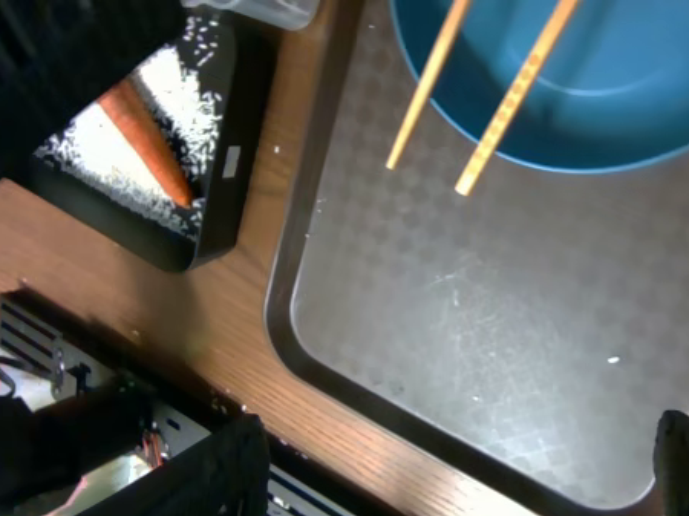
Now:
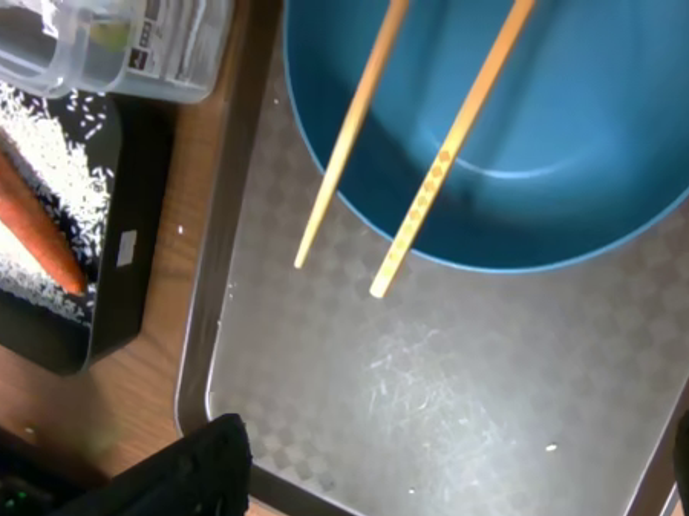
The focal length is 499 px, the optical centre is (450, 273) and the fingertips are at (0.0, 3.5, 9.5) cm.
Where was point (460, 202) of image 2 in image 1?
[539, 118]
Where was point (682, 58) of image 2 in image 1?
out of view
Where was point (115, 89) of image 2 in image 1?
[234, 8]
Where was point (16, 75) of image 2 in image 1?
out of view
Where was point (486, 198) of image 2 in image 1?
[563, 114]
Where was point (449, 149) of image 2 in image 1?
[538, 52]
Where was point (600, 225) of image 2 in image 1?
[676, 132]
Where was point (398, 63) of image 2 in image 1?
out of view
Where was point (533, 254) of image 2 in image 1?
[607, 157]
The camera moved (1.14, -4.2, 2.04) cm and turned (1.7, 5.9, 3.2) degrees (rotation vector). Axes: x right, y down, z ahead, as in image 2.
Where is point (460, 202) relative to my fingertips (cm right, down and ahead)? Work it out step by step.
Same point in image 1: (539, 118)
Lens distortion: small
Without the rotation = (539, 118) rotated by (-1.7, -5.9, -3.2) degrees = (478, 133)
Shift in y = 133 - 202 = -69 px
Pixels from centre = 133 - 273 = -140 px
Depth = (focal length * move down - pixels from centre * move ahead) / shift = (499 * (-4.2) - (-140) * 2.04) / (-69) = (-2095.8 - (-285.6)) / (-69) = -1810.2 / (-69) = 26.2 cm
Right of the camera = (x - centre x) * depth / focal length = (460 - 450) * 26.2 / 499 = 0.5 cm
Down from the camera = (y - centre y) * depth / focal length = (202 - 273) * 26.2 / 499 = -3.7 cm
Offset = (right, down, depth) - fingertips = (0.5, -3.7, 26.2) - (0.0, 3.5, 9.5) = (0.5, -7.2, 16.7) cm
If I closed now, would that point be between the fingertips? no
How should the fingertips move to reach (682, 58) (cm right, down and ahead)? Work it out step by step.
Same point in image 1: out of view, so can't triangulate
Estimated depth ≈ 22.0 cm
Right of the camera = (x - centre x) * depth / focal length = (682 - 450) * 22.0 / 499 = 10.2 cm
Down from the camera = (y - centre y) * depth / focal length = (58 - 273) * 22.0 / 499 = -9.5 cm
Offset = (right, down, depth) - fingertips = (10.2, -9.5, 22.0) - (0.0, 3.5, 9.5) = (10.2, -13.0, 12.5) cm
If I closed now, would that point be between the fingertips? no
